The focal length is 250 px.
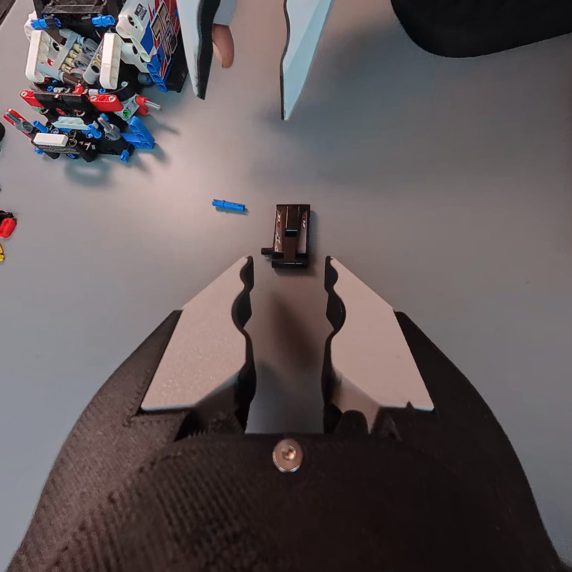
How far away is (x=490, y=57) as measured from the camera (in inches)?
7.86

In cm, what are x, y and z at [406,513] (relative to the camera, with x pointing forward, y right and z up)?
(4.3, 2.1, -3.9)

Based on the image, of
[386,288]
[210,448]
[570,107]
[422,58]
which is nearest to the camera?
[210,448]

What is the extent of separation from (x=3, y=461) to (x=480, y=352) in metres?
0.286

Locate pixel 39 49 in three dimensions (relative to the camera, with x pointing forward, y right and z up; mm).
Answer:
(196, -191, 184)

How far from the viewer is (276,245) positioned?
16.7 cm

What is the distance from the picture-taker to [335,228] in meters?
0.173

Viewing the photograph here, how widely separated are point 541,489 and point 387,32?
0.342m

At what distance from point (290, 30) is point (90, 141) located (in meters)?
0.175

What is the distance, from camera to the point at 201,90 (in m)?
0.159

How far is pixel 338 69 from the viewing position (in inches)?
8.41

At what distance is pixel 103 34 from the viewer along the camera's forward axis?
205 millimetres

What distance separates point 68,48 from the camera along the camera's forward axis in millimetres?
202

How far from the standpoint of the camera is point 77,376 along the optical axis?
164mm

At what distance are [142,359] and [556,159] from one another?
0.888ft

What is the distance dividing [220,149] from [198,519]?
22.3cm

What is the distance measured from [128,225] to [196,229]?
5.5 cm

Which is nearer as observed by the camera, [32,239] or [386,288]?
[386,288]

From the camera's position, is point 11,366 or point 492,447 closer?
point 492,447

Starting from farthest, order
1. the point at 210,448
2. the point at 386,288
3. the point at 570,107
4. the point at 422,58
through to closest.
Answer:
the point at 422,58, the point at 570,107, the point at 386,288, the point at 210,448

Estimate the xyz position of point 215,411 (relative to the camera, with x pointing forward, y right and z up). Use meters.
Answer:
(0.066, -0.018, -0.033)

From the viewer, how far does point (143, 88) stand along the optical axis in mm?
232

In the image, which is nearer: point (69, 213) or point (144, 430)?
point (144, 430)
